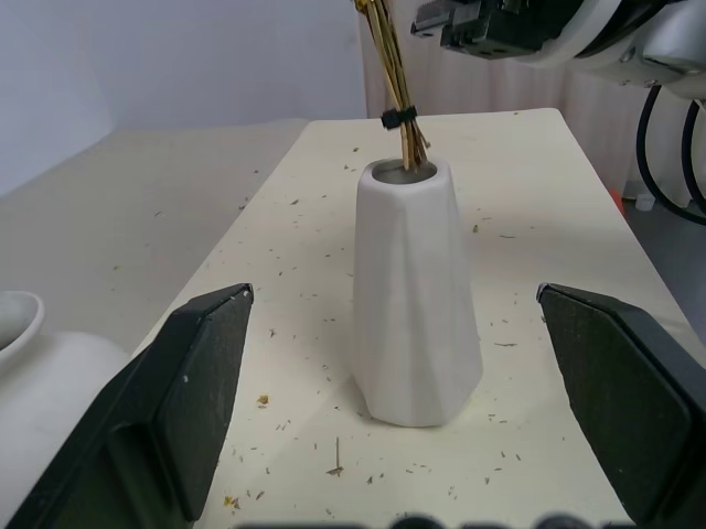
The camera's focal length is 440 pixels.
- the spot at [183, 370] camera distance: 6.7 cm
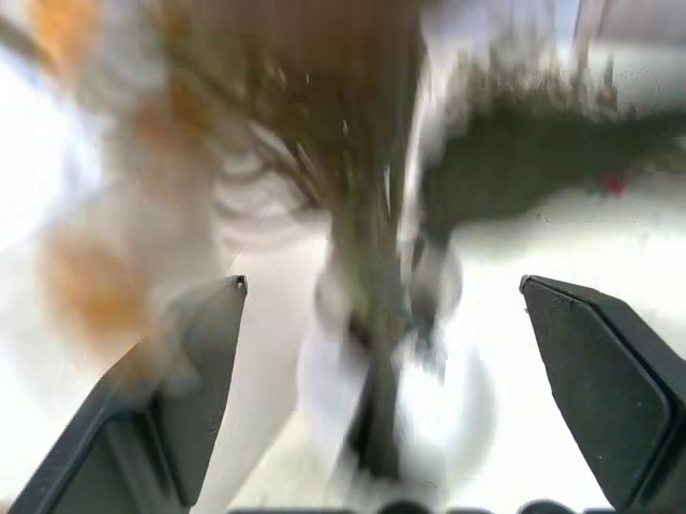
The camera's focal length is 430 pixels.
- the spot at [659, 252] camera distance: 29.8 cm
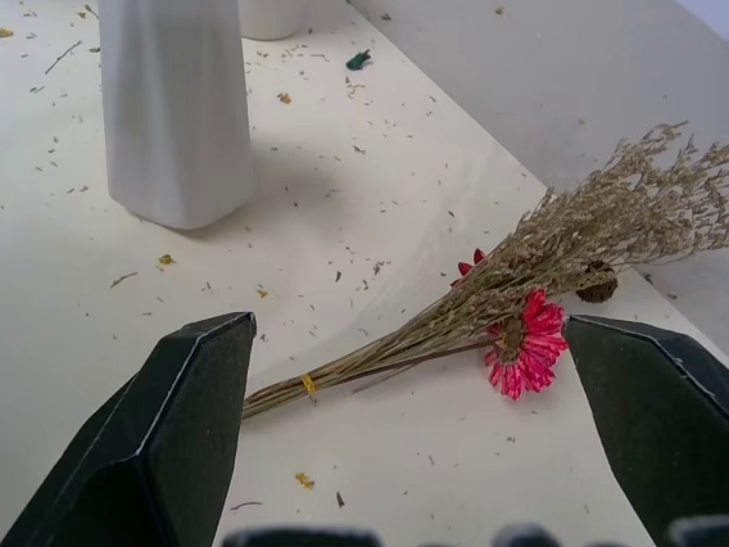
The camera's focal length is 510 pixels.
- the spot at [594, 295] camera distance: 32.8 cm
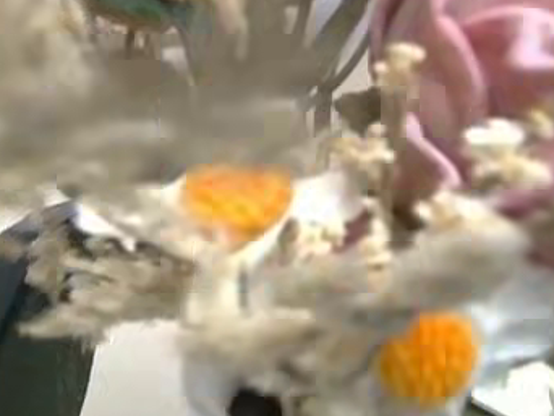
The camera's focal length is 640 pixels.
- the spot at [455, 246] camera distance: 6.8 cm
